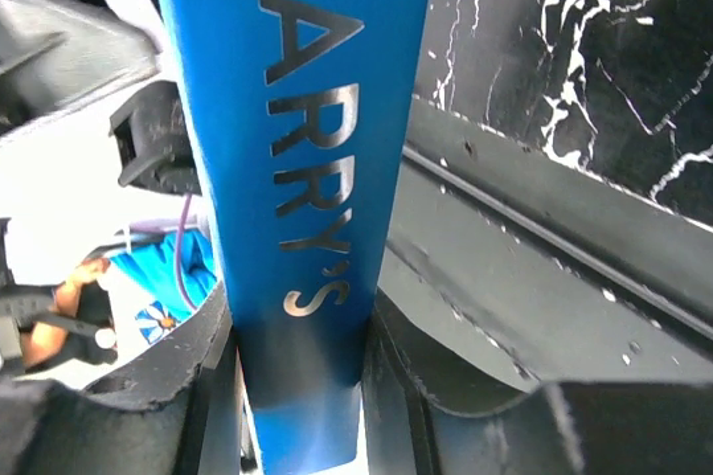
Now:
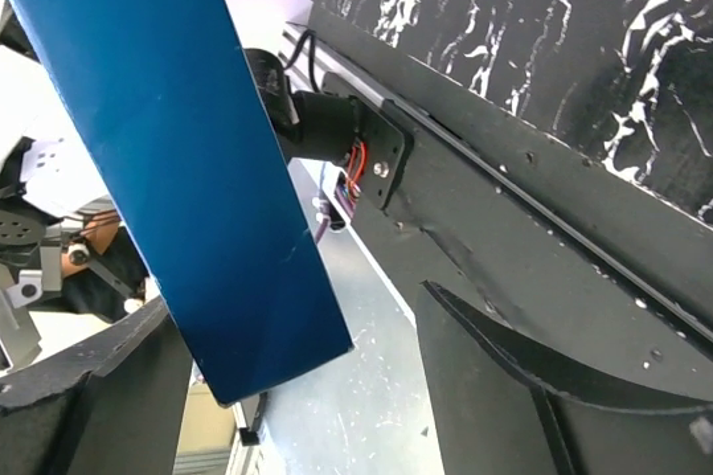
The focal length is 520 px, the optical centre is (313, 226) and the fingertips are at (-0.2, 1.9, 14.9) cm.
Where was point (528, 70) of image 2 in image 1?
[449, 59]
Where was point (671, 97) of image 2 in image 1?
[600, 73]
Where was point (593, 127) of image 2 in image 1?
[526, 113]
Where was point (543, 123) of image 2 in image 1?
[474, 114]
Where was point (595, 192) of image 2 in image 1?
[542, 180]
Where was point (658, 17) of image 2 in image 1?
out of view
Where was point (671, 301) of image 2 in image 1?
[639, 284]
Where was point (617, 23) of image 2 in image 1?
[530, 0]
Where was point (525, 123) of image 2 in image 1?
[456, 116]
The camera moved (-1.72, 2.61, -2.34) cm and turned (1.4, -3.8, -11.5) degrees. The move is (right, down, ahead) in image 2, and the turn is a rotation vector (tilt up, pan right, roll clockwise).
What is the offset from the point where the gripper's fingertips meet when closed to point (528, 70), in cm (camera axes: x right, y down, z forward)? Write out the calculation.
In image 1: (449, 59)
Lens distortion: small
With the camera's turn undone = (449, 59) rotated by (-1.4, 3.8, 11.5) degrees = (515, 104)
Disparity in y = 104 − 70 = 34 px
Pixels from centre = 104 − 226 = -122 px
Depth = (focal length × move down − pixels from centre × move ahead) ÷ disparity = (520 × 2.61 − (-122) × (-2.34)) ÷ 34 = (1357.2 − 285.48) ÷ 34 = 1071.72 ÷ 34 = 31.5 cm
Right of the camera ≈ 13.2 cm
Down from the camera ≈ -9.5 cm
Offset = (right, down, depth) − fingertips = (13.2, -9.5, 31.5) − (-0.2, 1.9, 14.9) = (13.4, -11.4, 16.6) cm
Would closing now pinch that exact spot? no
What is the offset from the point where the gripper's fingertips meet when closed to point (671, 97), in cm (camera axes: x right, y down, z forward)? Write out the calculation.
In image 1: (600, 73)
Lens distortion: small
With the camera's turn undone = (600, 73) rotated by (-1.4, 3.8, 11.5) degrees = (670, 146)
Disparity in y = 146 − 97 = 49 px
Pixels from centre = 146 − 226 = -80 px
Depth = (focal length × move down − pixels from centre × move ahead) ÷ disparity = (520 × 2.61 − (-80) × (-2.34)) ÷ 49 = (1357.2 − 187.2) ÷ 49 = 1170 ÷ 49 = 23.9 cm
Right of the camera ≈ 16.7 cm
Down from the camera ≈ -6.0 cm
Offset = (right, down, depth) − fingertips = (16.7, -6.0, 23.9) − (-0.2, 1.9, 14.9) = (16.9, -7.9, 9.0) cm
Would closing now pinch that exact spot? no
